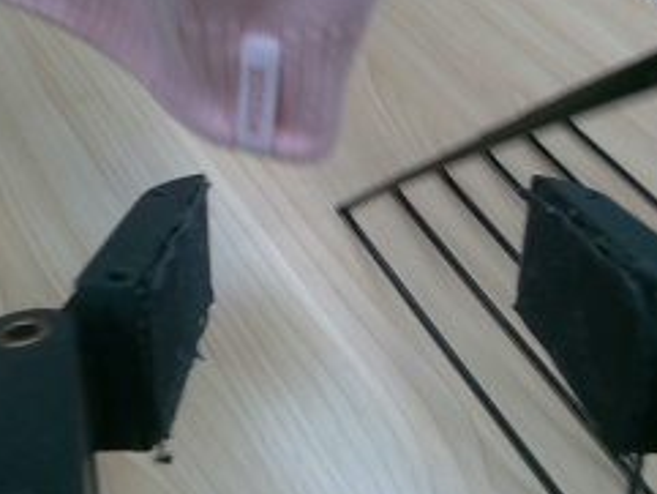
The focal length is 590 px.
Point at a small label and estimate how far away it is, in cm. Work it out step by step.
Position in the image: (257, 47)
Opposite edges: (255, 148), (261, 36)
Span in pixels = √((261 − 255)² + (148 − 36)²) = 112 px
Actual span ≈ 2.9 cm
Depth = focal length × actual span / span in pixels = 590 × 2.9 / 112 = 15.3 cm
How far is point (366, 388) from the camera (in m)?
0.261
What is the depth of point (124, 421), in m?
0.072
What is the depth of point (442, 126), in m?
0.353
